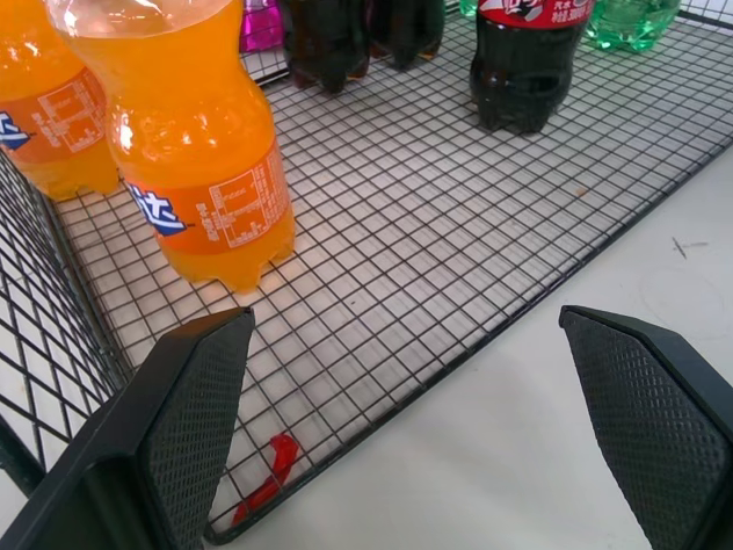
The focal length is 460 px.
The estimated depth of the spot at (647, 506) from the camera is 7 centimetres.
The distance from the camera to the spot at (154, 311) is 21 centimetres.
The spot at (284, 125) is farther from the camera than the spot at (133, 513) by 25 centimetres.
As the crow flies, the spot at (647, 506) to the spot at (154, 311) is 20 centimetres.
Measured in 3D, the distance from the spot at (133, 513) to the spot at (355, 190) is 22 centimetres.
The distance between the lens and the spot at (355, 190) is 26 centimetres.
